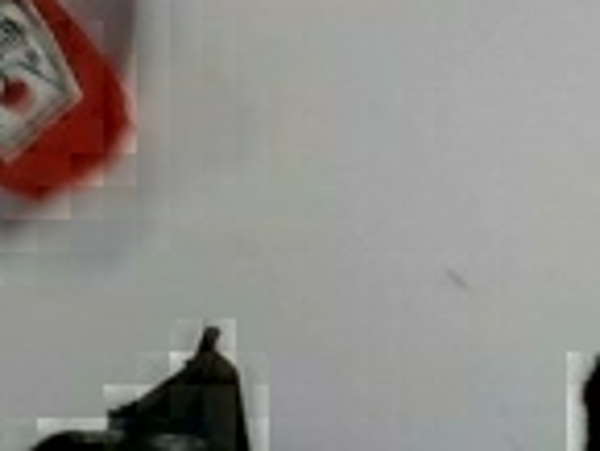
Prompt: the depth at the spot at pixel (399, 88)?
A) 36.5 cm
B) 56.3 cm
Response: B) 56.3 cm

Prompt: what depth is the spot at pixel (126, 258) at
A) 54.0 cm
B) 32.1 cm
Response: A) 54.0 cm

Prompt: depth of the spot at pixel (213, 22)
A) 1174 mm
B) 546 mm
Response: B) 546 mm

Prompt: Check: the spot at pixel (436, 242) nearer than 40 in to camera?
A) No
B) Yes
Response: B) Yes

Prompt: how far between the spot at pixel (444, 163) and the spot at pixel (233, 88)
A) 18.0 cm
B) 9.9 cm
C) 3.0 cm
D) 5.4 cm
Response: B) 9.9 cm

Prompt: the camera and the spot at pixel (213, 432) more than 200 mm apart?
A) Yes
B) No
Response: B) No

